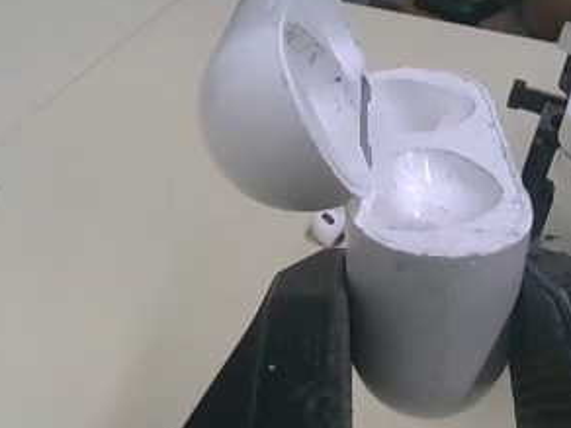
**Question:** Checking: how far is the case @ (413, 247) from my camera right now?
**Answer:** 8cm.

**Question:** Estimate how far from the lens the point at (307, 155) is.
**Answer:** 8cm.

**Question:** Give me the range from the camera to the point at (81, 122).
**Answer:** 39cm.

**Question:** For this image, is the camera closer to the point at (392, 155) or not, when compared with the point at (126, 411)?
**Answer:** Yes.

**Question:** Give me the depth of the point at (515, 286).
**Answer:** 8cm.

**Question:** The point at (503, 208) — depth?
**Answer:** 8cm.

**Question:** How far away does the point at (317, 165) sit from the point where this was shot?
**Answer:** 8cm.

